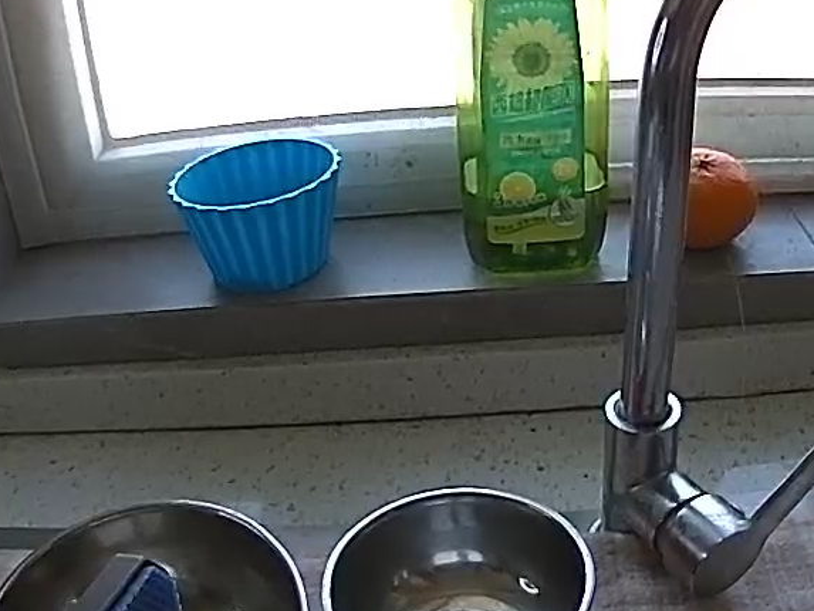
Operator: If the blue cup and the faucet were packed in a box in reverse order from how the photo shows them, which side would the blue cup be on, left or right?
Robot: Right.
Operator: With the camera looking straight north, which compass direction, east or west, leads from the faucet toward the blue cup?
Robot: West.
